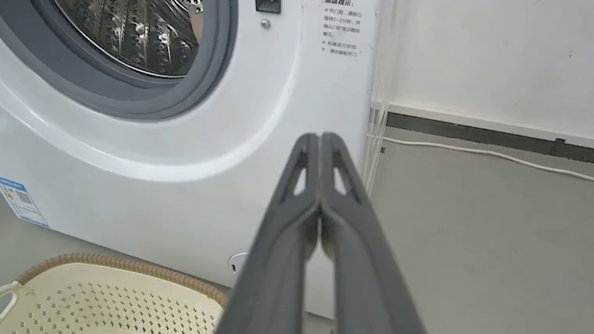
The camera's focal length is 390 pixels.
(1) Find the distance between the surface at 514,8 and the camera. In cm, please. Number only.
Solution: 69.0
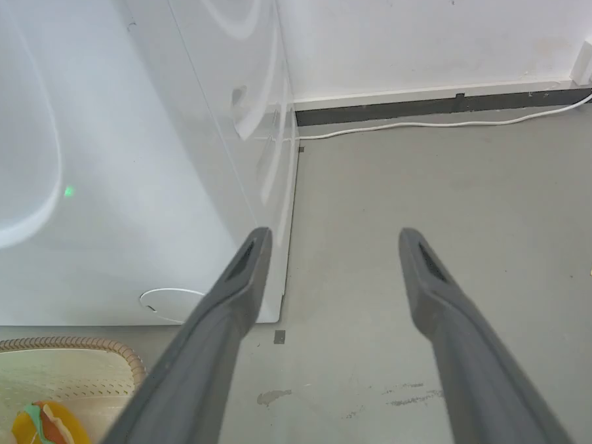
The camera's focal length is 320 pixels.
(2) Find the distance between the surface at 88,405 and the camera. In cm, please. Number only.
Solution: 45.0
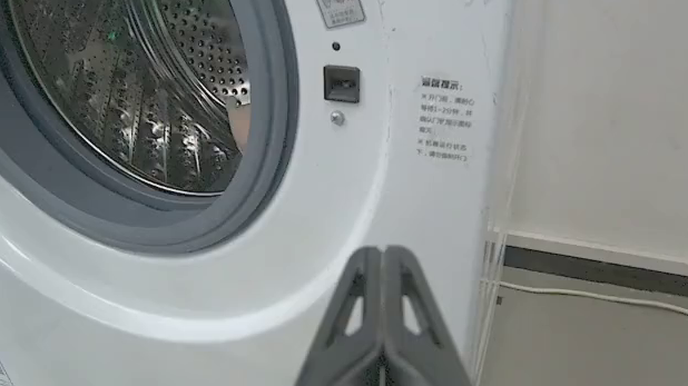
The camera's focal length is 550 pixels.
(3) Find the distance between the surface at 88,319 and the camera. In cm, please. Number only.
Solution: 52.5
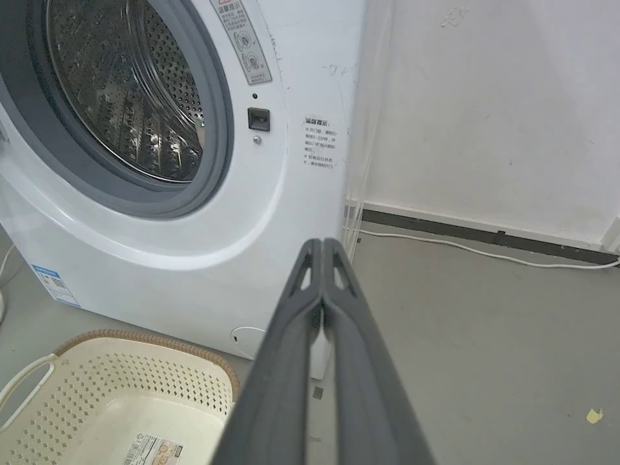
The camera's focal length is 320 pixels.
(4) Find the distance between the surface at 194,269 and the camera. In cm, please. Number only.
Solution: 46.6
